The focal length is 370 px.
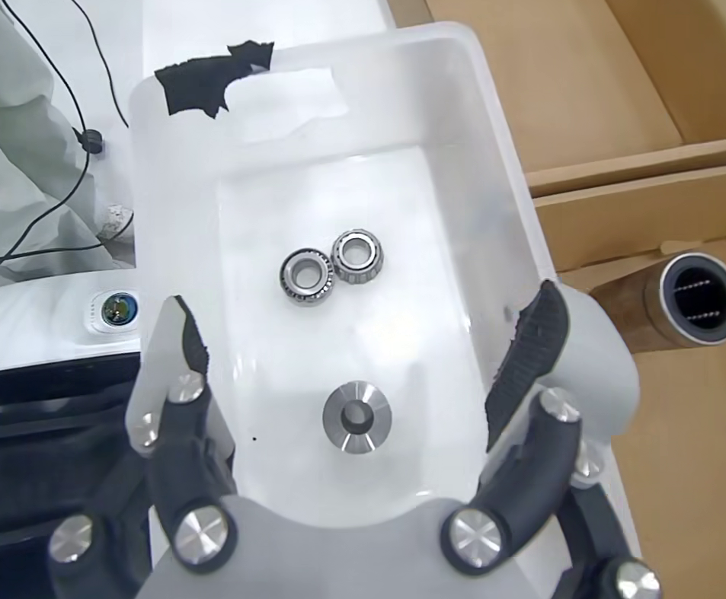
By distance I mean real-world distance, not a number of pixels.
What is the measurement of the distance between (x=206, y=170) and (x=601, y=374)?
280 millimetres

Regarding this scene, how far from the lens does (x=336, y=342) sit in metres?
0.26

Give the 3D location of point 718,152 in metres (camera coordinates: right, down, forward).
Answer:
(0.219, -0.090, 0.205)

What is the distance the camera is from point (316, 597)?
0.05 meters

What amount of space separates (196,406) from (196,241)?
0.684 ft

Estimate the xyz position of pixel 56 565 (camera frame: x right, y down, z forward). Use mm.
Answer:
(-57, 50, 63)

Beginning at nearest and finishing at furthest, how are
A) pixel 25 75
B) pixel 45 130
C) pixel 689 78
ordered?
pixel 689 78 < pixel 25 75 < pixel 45 130

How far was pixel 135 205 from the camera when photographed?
17.3 centimetres

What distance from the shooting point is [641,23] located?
280mm

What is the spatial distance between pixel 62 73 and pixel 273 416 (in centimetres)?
136.2

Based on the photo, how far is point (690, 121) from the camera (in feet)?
0.87

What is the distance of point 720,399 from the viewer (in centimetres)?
23.8

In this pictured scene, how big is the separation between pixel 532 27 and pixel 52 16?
1542 millimetres

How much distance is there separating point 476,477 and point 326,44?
27.8cm

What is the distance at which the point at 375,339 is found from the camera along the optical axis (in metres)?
0.26

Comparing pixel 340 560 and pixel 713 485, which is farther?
pixel 713 485

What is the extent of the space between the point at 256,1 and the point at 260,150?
0.592ft

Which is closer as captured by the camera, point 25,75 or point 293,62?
point 293,62

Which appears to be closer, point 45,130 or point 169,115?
point 169,115

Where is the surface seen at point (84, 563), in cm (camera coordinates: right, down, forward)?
(-5.2, 4.9, 6.4)

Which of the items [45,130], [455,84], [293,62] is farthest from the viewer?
[45,130]

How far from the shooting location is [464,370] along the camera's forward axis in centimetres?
25.0

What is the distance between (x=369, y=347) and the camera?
10.00 inches
